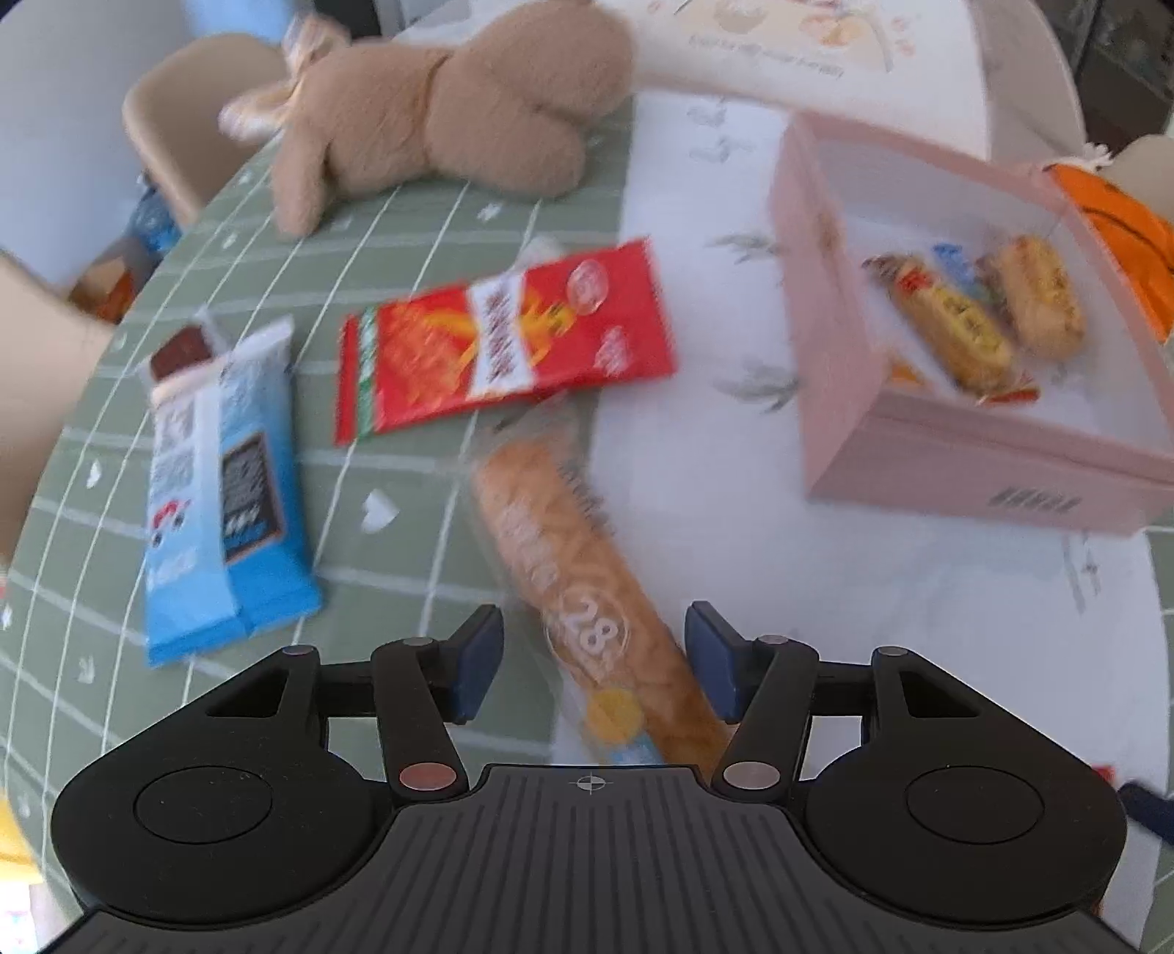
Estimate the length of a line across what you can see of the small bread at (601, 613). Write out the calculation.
True size ≈ 2.8 cm
Edge pixels: (551, 646), (641, 588)
Apparent size = √((641 − 551)² + (646 − 588)²) = 107 px
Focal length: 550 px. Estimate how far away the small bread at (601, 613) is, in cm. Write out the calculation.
Depth = focal length × true size / apparent size = 550 × 2.8 / 107 = 14.4 cm
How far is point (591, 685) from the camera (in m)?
0.130
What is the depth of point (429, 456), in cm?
20.9
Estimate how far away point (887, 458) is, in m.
0.160
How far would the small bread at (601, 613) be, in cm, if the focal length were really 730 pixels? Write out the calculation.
Depth = focal length × true size / apparent size = 730 × 2.8 / 107 = 19.1 cm
